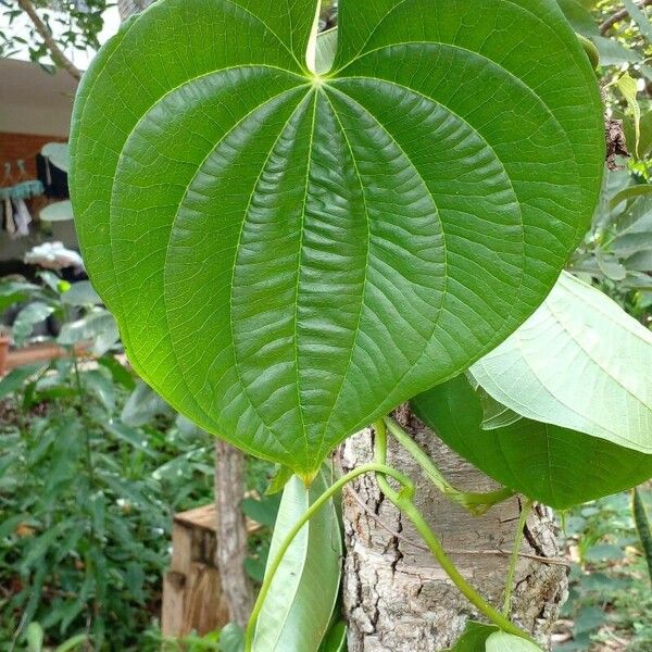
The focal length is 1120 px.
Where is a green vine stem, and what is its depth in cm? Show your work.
Pixel: (435, 542)
Endpoints: (374, 425), (528, 640)
Apparent size = sqrt((528 - 374)^2 + (640 - 425)^2) = 264 px
Physical size ≈ 12.7 cm
Depth = focal length * physical size / apparent size = 1120 * 12.7 / 264 = 53.9 cm
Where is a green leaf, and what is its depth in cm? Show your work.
Pixel: (301, 575)
Endpoints: (290, 649), (321, 471)
Apparent size = sqrt((321 - 290)^2 + (649 - 471)^2) = 181 px
Physical size ≈ 9.7 cm
Depth = focal length * physical size / apparent size = 1120 * 9.7 / 181 = 60.0 cm
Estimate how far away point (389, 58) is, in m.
0.480
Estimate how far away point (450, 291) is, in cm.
48.3
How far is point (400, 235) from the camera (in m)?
0.486
